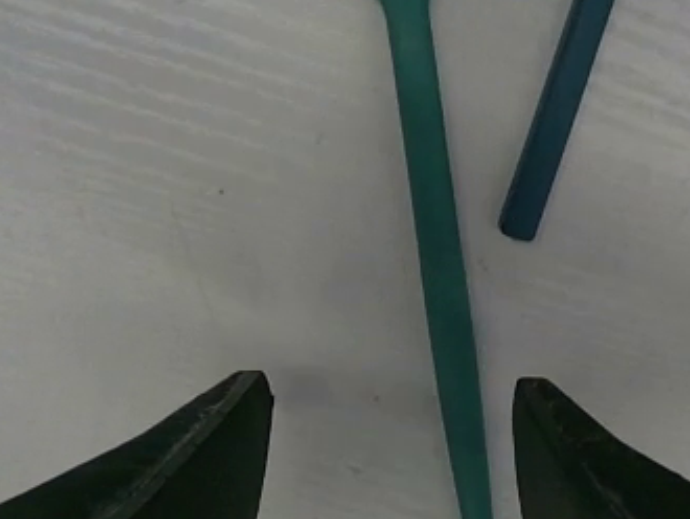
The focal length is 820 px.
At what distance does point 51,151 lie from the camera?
15.4cm

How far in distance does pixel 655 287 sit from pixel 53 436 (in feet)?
0.413

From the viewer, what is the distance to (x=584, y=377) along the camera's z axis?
0.164 metres

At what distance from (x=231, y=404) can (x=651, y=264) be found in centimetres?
8.6

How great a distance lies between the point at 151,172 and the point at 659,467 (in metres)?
0.103

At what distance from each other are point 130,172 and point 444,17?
6.3 cm

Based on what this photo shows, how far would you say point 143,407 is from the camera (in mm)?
169

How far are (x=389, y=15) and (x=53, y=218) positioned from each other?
72mm

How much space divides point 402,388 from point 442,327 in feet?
0.054

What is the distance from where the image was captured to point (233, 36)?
5.78 inches

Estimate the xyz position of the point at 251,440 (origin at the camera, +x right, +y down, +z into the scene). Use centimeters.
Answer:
(-1.6, 3.1, 14.2)

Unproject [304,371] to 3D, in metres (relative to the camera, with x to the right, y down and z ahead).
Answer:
(-0.008, 0.023, 0.165)

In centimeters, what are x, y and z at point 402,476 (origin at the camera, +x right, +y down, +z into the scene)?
(1.2, 4.6, 17.2)

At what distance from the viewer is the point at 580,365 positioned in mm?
163

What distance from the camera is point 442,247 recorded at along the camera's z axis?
0.503ft

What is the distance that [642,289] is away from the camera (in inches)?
6.21

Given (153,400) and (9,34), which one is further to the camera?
(153,400)

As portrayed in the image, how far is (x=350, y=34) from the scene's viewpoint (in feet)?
0.479

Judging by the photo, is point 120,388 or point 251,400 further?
point 120,388

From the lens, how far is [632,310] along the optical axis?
0.159 meters
